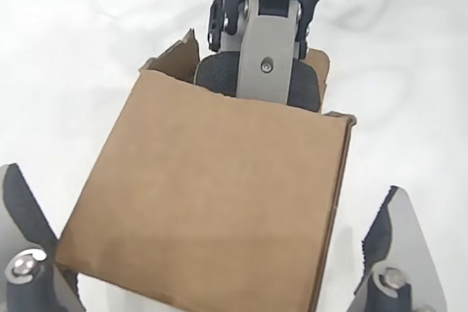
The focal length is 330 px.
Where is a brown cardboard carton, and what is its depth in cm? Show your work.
Pixel: (206, 207)
Edge pixels: (106, 141), (332, 223)
Apparent span = sqrt((332 - 106)^2 + (223 - 141)^2) = 240 px
Physical span: about 8.3 cm
Distance from the camera = focal length * physical span / apparent span = 330 * 8.3 / 240 = 11.4 cm
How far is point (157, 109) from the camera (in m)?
0.123
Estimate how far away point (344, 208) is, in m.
0.187
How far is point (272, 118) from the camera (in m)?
0.119
